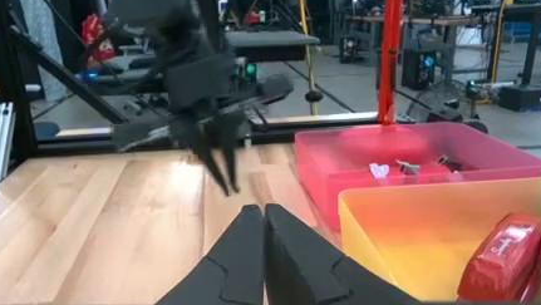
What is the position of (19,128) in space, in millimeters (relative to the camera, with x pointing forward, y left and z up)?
(687, 454, 43)

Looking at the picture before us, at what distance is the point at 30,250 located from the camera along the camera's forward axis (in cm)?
43.0

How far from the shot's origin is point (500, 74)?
14.129 ft

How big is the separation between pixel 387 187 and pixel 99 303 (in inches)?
11.87

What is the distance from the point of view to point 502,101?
396.7cm

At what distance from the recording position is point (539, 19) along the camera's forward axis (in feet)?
12.570

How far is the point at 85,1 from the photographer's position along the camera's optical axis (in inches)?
184.57

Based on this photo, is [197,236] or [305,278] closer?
[305,278]

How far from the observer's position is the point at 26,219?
49.8 centimetres

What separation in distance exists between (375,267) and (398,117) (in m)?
0.536

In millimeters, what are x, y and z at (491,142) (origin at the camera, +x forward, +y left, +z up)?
(567, -288, 13)

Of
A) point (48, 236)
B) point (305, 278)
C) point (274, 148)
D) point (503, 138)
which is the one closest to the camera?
point (305, 278)

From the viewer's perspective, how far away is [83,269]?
400mm

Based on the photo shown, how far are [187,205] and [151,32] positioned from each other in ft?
0.887

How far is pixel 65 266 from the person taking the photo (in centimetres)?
40.4

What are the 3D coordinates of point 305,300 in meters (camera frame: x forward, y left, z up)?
(0.069, -0.006, -0.025)

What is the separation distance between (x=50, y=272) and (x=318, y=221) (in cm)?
30.1

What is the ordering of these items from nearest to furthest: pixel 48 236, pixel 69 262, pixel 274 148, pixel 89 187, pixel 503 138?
pixel 69 262, pixel 48 236, pixel 89 187, pixel 274 148, pixel 503 138

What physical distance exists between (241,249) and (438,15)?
4.603 meters

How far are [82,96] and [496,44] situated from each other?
4.147 m

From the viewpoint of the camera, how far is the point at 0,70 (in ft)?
2.132

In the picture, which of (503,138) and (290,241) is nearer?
(290,241)
